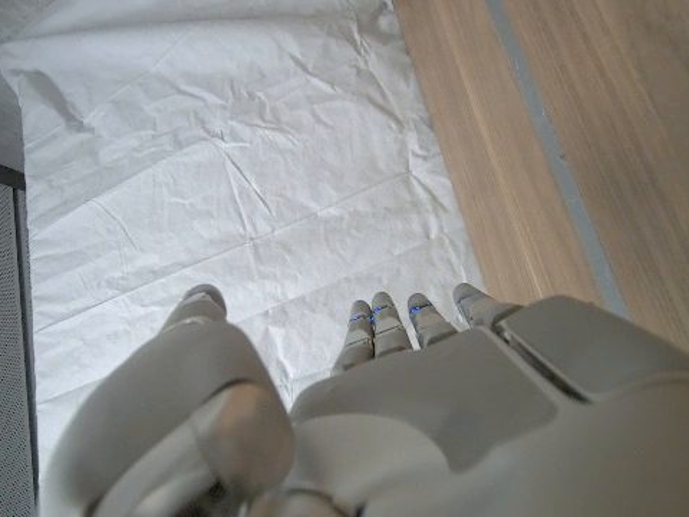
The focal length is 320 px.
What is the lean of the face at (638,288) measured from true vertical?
90 deg.
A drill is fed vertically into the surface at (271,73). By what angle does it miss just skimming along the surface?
5 deg.
